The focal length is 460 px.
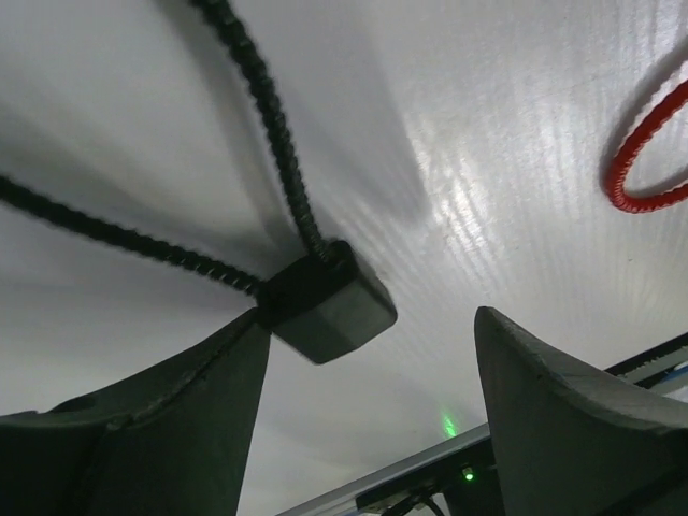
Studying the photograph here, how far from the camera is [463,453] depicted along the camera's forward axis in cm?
36.7

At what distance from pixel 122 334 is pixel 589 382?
135 mm

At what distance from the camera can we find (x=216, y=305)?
15.2 centimetres

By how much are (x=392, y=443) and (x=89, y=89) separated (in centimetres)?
28.4

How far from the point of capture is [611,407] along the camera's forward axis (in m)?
0.067

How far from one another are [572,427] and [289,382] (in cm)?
14.9

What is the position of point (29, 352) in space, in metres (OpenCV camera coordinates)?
(-0.095, 0.029, 0.147)

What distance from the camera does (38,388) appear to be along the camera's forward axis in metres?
0.163

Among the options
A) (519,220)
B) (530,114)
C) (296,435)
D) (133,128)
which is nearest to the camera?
(133,128)

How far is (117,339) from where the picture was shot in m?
0.153

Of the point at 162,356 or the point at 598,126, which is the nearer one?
the point at 598,126

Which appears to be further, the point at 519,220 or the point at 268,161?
the point at 519,220

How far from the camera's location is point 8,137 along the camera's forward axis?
96mm

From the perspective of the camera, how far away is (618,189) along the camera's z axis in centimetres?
15.2

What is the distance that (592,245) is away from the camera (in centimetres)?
18.3

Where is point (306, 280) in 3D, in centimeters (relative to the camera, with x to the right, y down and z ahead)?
(-1.1, 0.6, 13.6)

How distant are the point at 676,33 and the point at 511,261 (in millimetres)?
90
